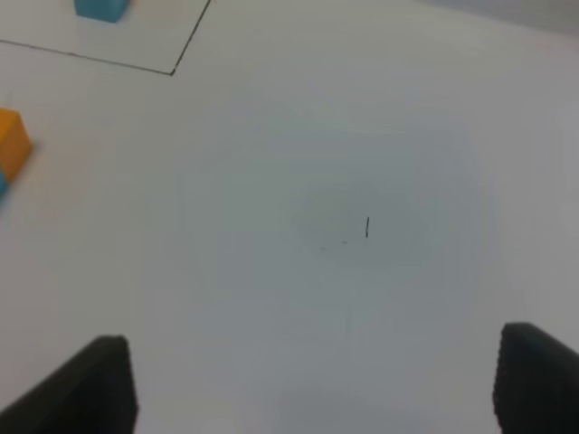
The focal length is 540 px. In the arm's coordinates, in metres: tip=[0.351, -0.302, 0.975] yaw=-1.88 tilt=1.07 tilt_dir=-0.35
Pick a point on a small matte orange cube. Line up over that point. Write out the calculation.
Small matte orange cube: pixel (14, 142)
Spot straight below the gripper: below the image
Offset right in the image ≈ -0.201 m
Offset up in the image ≈ 0.267 m
Image right, in the arm's axes = (cos(yaw), sin(yaw)) = (cos(-1.88), sin(-1.88)) = (-0.304, -0.953)
Image up, in the arm's axes = (-sin(yaw), cos(yaw)) = (0.953, -0.304)
Move = offset right * image right + offset up * image up = -0.201 * (-0.304, -0.953) + 0.267 * (0.953, -0.304) = (0.316, 0.110) m
Goal = tip + move = (0.351, -0.302) + (0.316, 0.110) = (0.667, -0.192) m
Length of the move = sqrt(0.316^2 + 0.110^2) = 0.335 m
Lined up to begin with (within 0.02 m)? 0.335 >= 0.02, so no
